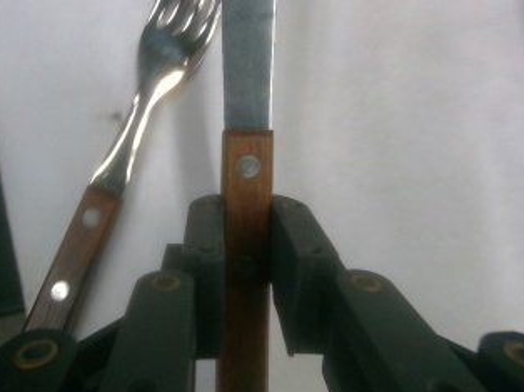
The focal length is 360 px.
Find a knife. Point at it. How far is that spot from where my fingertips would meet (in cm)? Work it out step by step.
Where the fingertips would meet: pixel (241, 221), depth ≈ 11.2 cm
Knife: pixel (241, 242), depth ≈ 8.6 cm
Forward = object depth − fingertip depth = 8.6 − 11.2 = -2.6 cm
Right of the fingertips ≈ -0.2 cm
Down from the fingertips ≈ 0.3 cm
Distance = √(forward² + right² + down²) = √((-2.6)² + (-0.2)² + 0.3²) = 2.6 cm
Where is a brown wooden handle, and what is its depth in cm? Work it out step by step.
Pixel: (52, 314)
Edge pixels: (55, 255), (88, 269)
Apparent size = √((88 − 55)² + (269 − 255)²) = 36 px
Real size ≈ 1.3 cm
Depth = focal length × real size / apparent size = 360 × 1.3 / 36 = 13.0 cm
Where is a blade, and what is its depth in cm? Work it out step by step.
Pixel: (251, 35)
Edge pixels: (224, 65), (272, 65)
Apparent size = 272 − 224 = 48 px
Real size ≈ 1.1 cm
Depth = focal length × real size / apparent size = 360 × 1.1 / 48 = 8.3 cm
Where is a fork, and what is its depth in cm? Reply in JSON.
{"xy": [182, 20], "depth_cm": 13.9}
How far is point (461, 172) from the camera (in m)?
0.147
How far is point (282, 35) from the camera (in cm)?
14.3
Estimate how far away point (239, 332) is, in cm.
8.7
